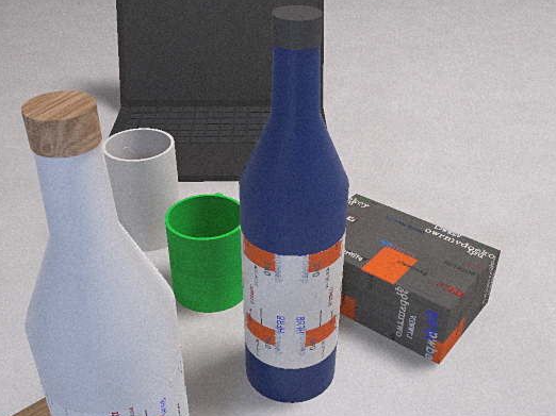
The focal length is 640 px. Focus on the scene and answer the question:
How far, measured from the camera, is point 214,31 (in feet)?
3.09

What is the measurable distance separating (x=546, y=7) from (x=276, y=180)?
4.125ft

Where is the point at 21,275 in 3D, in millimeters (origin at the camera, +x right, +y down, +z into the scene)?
(-259, 68, 647)

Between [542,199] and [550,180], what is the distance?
5.1cm

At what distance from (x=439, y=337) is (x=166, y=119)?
0.54m

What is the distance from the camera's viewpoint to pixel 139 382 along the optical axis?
0.32 m

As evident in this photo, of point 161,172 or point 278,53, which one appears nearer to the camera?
point 278,53

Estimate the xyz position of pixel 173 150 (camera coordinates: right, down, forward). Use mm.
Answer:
(-106, -58, 648)

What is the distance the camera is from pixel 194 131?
887 millimetres

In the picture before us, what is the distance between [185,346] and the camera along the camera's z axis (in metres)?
0.56

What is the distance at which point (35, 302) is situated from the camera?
1.014 ft

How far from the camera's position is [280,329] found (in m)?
0.47

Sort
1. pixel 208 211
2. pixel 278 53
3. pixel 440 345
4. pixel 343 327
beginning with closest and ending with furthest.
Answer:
1. pixel 278 53
2. pixel 440 345
3. pixel 343 327
4. pixel 208 211

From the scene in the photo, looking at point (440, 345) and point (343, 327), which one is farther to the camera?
point (343, 327)

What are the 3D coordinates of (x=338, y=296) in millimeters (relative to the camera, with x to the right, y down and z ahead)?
(45, 66, 478)

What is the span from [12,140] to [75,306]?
66.8 cm

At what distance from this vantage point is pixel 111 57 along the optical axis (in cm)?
115.7

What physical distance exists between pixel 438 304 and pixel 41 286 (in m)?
0.33

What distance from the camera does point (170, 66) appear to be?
94.9 centimetres

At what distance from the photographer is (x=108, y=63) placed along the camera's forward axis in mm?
1135

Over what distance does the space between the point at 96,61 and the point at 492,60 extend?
2.326 feet

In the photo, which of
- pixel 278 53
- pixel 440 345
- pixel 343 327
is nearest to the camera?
pixel 278 53
